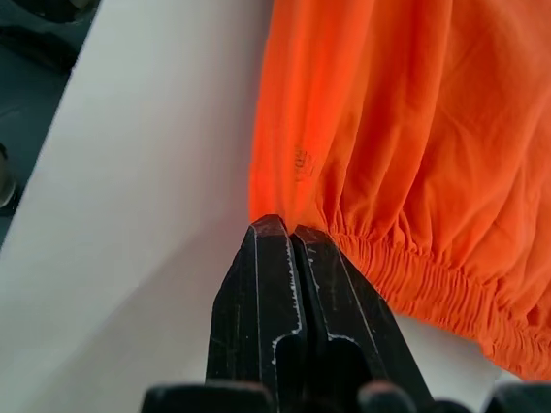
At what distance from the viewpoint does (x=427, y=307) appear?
122 mm

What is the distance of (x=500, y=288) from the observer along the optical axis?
5.22 inches

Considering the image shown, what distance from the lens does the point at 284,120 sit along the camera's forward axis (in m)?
0.092

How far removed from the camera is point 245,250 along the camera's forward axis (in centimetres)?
7.6

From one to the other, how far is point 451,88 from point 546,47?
40 mm

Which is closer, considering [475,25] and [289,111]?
[289,111]

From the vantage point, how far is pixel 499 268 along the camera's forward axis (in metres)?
0.129

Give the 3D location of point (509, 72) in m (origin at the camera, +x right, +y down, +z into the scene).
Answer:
(0.078, -0.045, 0.131)

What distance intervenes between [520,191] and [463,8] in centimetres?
6.5

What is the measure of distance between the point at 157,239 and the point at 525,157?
0.127 meters

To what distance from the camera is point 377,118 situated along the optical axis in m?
0.115

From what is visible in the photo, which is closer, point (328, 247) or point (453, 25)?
point (328, 247)

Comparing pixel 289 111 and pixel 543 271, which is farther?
pixel 543 271

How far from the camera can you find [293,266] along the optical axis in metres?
0.071

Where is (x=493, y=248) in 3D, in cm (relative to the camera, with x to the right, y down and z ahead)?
(7.2, 1.4, 12.9)

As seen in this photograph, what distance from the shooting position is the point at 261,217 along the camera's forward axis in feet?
0.285

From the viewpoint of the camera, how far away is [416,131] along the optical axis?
11.6cm

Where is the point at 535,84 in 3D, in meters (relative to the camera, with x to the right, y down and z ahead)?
(0.087, -0.041, 0.132)

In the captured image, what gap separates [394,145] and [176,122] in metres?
0.065

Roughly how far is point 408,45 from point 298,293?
8.9cm
